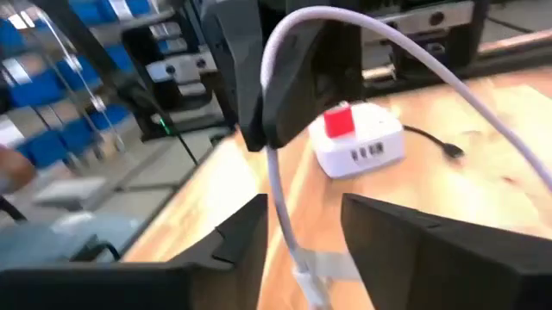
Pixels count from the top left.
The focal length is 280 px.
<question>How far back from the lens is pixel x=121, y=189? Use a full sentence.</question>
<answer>The depth of pixel x=121, y=189 is 226.6 centimeters.</answer>
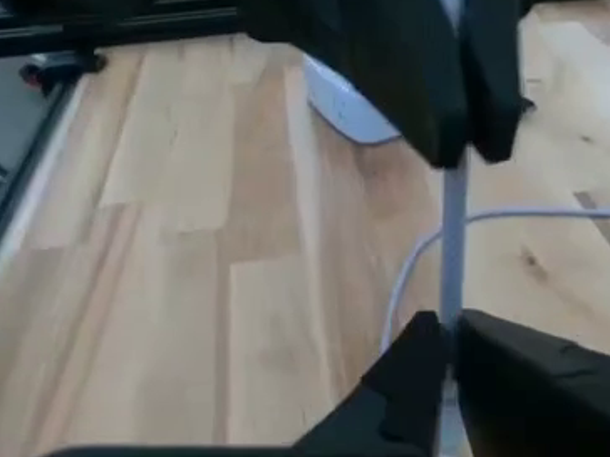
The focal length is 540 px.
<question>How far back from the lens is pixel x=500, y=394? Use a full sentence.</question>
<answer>The depth of pixel x=500, y=394 is 7.2 centimeters.</answer>
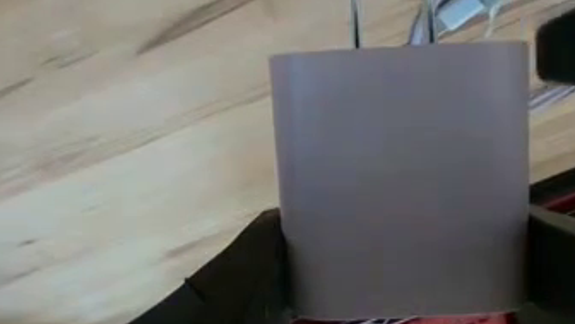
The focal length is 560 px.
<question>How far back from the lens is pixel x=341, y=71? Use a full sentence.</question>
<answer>The depth of pixel x=341, y=71 is 8.2 centimeters.</answer>
